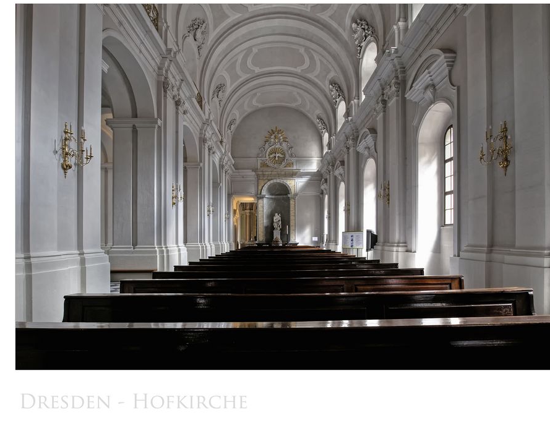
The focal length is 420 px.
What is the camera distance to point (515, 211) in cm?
511

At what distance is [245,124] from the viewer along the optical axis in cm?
2601

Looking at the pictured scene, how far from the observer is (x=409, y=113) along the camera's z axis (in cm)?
947

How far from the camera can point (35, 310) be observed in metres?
4.10

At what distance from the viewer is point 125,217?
9.10m

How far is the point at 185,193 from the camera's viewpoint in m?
14.8

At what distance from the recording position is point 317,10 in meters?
14.3

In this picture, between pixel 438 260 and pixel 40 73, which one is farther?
pixel 438 260

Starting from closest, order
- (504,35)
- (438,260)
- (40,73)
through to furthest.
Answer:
(40,73)
(504,35)
(438,260)

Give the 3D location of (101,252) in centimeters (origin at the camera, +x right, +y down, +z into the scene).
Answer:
(-234, 55, 568)

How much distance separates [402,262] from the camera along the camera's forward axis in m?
9.36

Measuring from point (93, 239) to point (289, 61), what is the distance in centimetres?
1610

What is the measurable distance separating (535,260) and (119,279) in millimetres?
7505

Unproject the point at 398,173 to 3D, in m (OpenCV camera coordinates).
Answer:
(2.89, -0.89, 9.60)

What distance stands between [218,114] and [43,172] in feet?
52.5

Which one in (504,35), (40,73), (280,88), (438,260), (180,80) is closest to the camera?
(40,73)

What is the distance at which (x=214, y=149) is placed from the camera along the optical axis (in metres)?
18.4

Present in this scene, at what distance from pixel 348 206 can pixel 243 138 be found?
1197cm

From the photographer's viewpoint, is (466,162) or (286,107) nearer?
(466,162)

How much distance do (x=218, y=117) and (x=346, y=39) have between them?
778cm

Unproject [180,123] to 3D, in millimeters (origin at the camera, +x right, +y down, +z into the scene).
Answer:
(-2548, -2378, 11318)

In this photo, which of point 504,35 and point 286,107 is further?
point 286,107

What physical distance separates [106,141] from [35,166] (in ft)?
39.8
